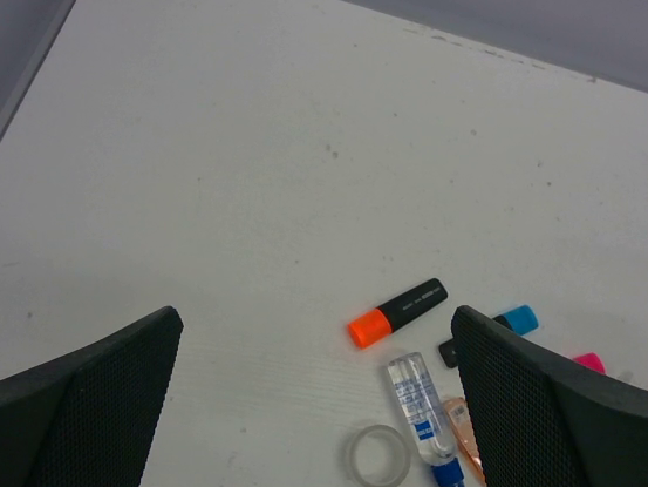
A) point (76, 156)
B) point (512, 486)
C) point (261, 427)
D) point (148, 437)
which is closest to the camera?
point (512, 486)

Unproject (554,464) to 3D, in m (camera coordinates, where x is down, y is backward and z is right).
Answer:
(0.042, -0.083, 0.044)

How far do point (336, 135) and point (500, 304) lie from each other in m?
0.25

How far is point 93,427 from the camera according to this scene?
0.313 feet

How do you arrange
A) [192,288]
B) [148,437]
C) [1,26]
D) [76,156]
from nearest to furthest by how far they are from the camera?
[148,437], [192,288], [76,156], [1,26]

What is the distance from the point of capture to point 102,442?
0.10 metres

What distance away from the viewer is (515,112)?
57.6cm

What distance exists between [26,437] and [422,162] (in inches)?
18.84

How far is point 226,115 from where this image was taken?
1.586 ft

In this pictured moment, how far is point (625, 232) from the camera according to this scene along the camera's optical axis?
0.53 metres

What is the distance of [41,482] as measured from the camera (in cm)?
8.0

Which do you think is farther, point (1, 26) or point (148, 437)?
point (1, 26)

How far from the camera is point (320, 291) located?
16.61 inches

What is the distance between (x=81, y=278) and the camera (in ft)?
1.26

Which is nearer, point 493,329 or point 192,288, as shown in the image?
point 493,329

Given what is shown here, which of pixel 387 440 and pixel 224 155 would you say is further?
pixel 224 155

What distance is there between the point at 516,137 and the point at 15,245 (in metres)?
0.54

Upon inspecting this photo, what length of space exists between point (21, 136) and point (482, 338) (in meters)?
0.46

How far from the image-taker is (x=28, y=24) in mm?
494

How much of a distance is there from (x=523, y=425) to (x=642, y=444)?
37 mm

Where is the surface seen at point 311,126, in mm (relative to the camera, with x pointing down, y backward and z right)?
(-126, -501, -14)

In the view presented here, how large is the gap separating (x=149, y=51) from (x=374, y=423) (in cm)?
44.1

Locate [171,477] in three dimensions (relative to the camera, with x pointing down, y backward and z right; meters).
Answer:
(0.175, -0.335, -0.114)
